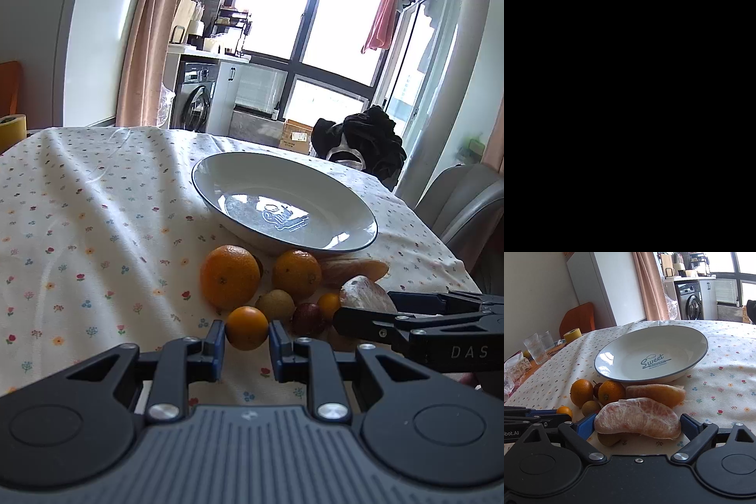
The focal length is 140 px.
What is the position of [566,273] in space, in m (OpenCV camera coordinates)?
(-0.667, -1.055, 1.077)

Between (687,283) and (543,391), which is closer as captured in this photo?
(543,391)

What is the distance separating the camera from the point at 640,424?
12.1 cm

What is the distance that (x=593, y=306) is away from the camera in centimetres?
111.8

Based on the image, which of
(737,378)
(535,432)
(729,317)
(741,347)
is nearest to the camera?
(535,432)

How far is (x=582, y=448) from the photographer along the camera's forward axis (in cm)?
6.2

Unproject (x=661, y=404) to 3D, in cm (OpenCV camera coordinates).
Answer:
(2.9, 2.5, 13.3)

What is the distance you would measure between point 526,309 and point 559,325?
39.4cm

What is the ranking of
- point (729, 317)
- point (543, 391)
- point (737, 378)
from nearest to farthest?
point (737, 378) < point (543, 391) < point (729, 317)

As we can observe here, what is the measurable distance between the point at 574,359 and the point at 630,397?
28.6 cm

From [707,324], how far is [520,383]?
675mm

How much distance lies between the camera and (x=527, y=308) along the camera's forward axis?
982 millimetres

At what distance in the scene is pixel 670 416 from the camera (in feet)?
0.411

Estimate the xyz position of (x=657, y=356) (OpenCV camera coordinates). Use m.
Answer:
(0.053, -0.043, 0.278)

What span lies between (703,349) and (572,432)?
209mm

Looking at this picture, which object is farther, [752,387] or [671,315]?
[671,315]

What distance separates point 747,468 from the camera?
1.38 inches

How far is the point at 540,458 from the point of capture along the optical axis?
0.157ft

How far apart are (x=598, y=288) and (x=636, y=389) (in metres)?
1.070

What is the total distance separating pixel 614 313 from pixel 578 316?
1.247 feet

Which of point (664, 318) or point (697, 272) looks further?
point (697, 272)

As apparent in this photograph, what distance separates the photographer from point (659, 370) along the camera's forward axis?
238 mm

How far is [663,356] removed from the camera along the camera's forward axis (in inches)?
10.68
